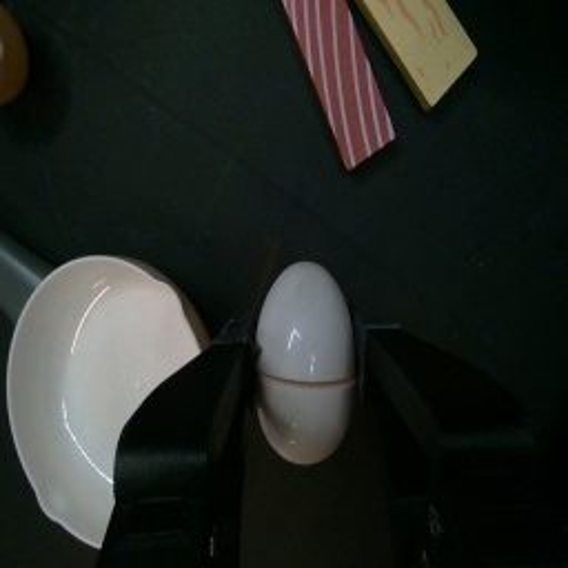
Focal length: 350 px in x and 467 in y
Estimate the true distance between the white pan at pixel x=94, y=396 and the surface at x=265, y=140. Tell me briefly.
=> Somewhere around 13.8 cm.
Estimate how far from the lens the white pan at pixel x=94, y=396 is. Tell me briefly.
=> 18.9 cm from the camera.
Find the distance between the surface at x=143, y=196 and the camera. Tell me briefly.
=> 18.6 cm.
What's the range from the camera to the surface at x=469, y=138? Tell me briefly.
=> Roughly 15.9 cm.
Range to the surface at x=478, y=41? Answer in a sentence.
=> The depth is 15.4 cm.
